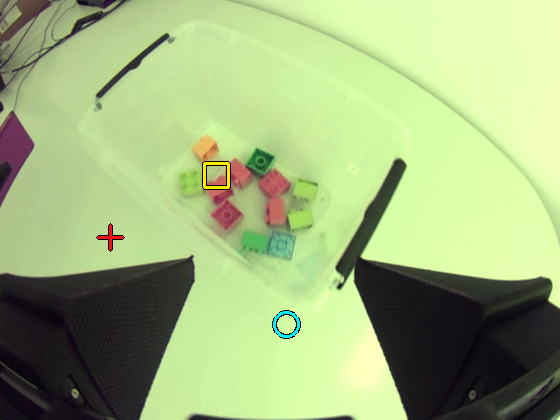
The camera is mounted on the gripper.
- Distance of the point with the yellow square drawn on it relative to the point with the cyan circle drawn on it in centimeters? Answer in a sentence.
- The distance from the point with the cyan circle drawn on it to the point with the yellow square drawn on it is 23.2 centimeters.
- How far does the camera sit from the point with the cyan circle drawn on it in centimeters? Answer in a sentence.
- The point with the cyan circle drawn on it has a depth from the camera of 32.9 centimeters.
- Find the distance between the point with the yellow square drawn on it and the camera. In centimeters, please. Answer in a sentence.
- The camera is separated from the point with the yellow square drawn on it by 37.9 centimeters.
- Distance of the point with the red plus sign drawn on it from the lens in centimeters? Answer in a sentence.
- The z-distance from the camera to the point with the red plus sign drawn on it is 34.5 centimeters.
